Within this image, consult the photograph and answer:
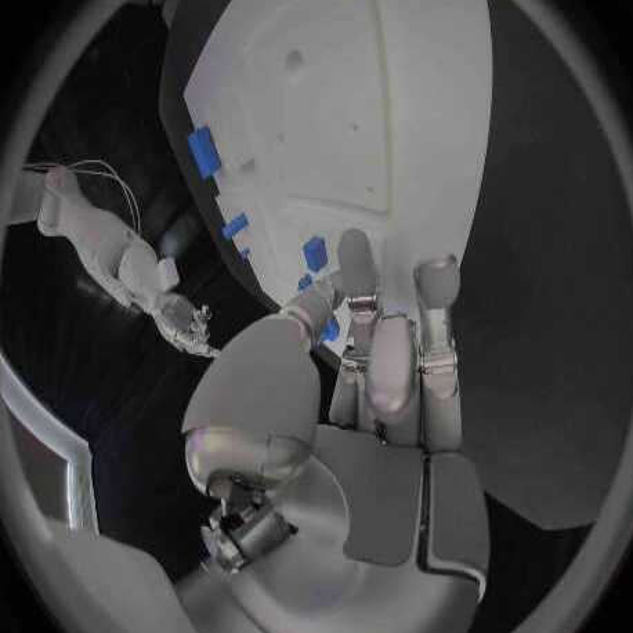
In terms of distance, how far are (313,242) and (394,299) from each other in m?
0.082

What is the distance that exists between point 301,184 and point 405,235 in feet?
0.298

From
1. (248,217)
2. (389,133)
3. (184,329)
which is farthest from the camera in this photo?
(184,329)

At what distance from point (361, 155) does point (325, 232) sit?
0.225 feet

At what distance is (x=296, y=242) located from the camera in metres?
0.218

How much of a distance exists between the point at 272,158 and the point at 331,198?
75mm

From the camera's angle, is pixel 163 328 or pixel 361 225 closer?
pixel 361 225

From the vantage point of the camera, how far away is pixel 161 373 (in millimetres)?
1090

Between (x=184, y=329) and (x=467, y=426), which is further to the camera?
(x=184, y=329)

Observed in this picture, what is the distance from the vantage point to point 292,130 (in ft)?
0.392

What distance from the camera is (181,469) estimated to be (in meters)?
0.699

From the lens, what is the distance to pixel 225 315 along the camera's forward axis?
43.61 inches

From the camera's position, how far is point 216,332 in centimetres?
106.6

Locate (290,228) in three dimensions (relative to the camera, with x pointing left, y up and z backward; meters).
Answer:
(0.030, 0.080, -0.210)

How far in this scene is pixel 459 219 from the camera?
0.085 meters

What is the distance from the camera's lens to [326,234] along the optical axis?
0.531 ft

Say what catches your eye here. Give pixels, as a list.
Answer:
- white task board (391, 114)

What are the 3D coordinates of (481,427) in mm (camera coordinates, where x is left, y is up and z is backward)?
(-198, -107, -161)
